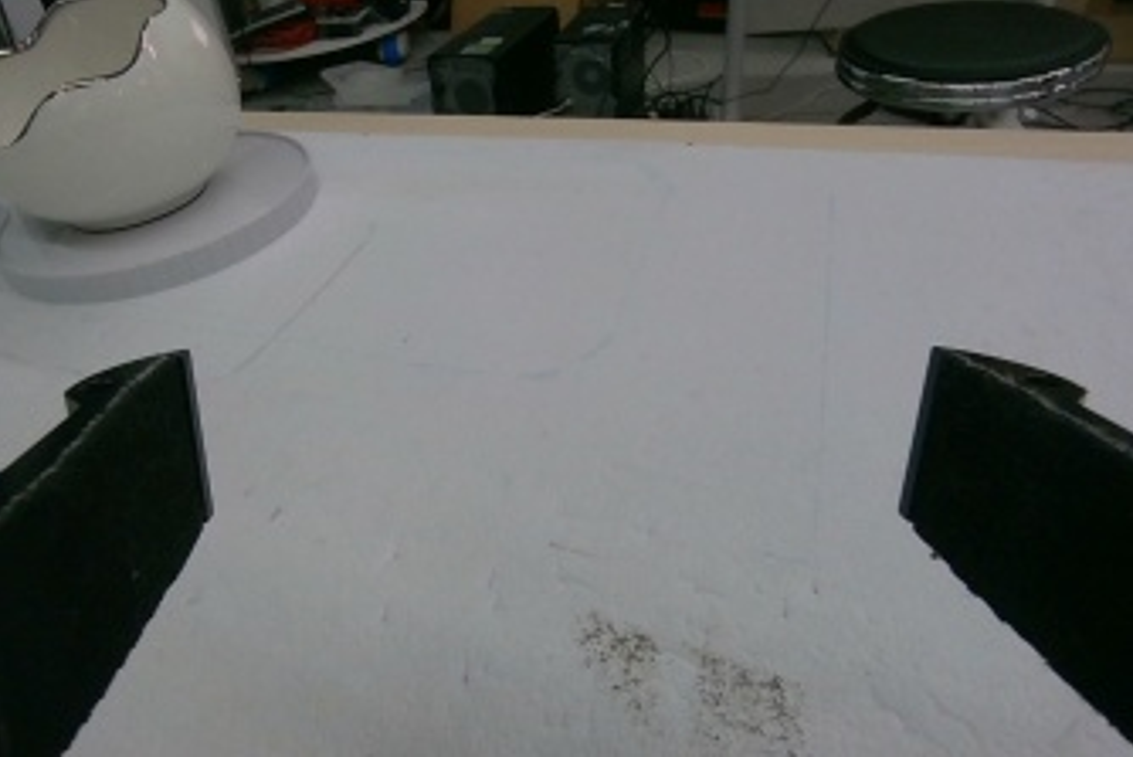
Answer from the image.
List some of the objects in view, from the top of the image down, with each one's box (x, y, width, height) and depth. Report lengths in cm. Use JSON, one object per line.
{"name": "black round stool", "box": [838, 0, 271, 122], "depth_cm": 94.4}
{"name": "black speaker", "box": [556, 3, 89, 116], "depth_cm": 160.7}
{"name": "black speaker", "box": [427, 7, 133, 108], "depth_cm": 157.6}

